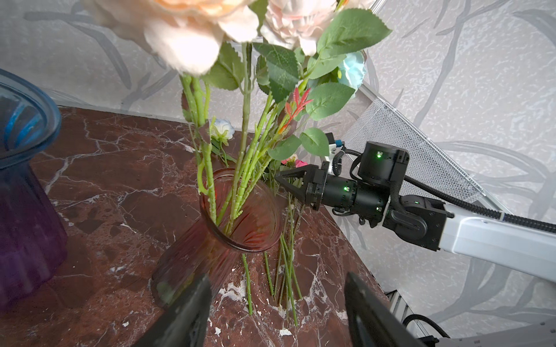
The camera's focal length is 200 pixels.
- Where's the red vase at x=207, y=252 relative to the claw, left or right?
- Left.
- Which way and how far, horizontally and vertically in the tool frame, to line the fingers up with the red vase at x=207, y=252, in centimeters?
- Left by 7.8 cm; down by 8.6 cm.
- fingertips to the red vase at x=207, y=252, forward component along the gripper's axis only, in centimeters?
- About 9.6 cm.
